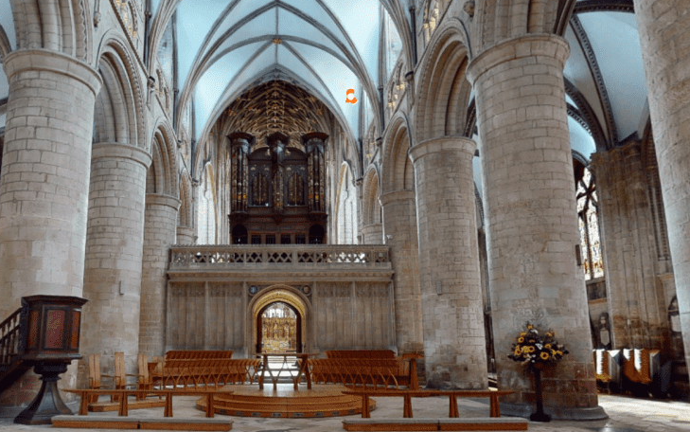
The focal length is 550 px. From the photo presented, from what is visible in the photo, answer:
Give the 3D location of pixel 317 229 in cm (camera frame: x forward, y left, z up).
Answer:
(3195, 168, -82)

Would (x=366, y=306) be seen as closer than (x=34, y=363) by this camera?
No

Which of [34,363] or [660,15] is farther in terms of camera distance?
[34,363]

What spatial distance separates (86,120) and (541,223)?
318 inches

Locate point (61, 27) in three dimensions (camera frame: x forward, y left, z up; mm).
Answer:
(9559, 5169, 3434)

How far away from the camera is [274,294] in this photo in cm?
1938

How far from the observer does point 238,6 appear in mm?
20754

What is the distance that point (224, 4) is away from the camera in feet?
66.6

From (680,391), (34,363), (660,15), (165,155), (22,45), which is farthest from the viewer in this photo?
(165,155)

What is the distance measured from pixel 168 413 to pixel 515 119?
715 centimetres

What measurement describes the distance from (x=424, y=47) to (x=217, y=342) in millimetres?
11293

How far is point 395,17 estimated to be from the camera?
16.8 m

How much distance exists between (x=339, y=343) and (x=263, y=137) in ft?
73.7

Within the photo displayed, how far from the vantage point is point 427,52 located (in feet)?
47.8

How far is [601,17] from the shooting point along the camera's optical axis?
1569cm

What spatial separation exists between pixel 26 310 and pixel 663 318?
16.2 m

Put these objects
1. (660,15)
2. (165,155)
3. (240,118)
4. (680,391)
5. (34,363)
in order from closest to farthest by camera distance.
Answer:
(660,15) < (34,363) < (680,391) < (165,155) < (240,118)

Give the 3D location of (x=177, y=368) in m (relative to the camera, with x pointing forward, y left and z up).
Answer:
(10.92, 3.47, -3.14)

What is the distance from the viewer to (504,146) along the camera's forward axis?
9.49 m

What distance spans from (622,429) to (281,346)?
24441mm

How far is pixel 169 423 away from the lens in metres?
6.54

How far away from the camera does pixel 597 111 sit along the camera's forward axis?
17776mm

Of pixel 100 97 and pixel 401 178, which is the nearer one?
pixel 100 97
